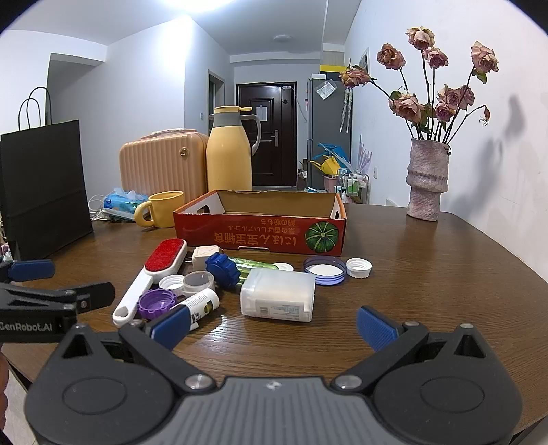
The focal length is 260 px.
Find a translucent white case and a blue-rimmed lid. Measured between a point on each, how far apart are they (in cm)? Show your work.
Translucent white case: pixel (277, 300), depth ≈ 27.6 cm
Blue-rimmed lid: pixel (324, 270), depth ≈ 39.5 cm
Difference in the image plane ≈ 7.8 cm
Depth difference = 39.5 - 27.6 = 11.9 cm
Total distance = √(difference in the image plane² + depth difference²) = √(7.8² + 11.9²) = 14.2 cm
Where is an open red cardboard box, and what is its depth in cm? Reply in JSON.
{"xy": [260, 234], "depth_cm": 45.2}
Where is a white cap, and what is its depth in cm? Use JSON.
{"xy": [359, 267], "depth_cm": 37.9}
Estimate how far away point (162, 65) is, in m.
2.286
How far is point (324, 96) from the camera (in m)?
2.721
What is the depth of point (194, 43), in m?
2.383
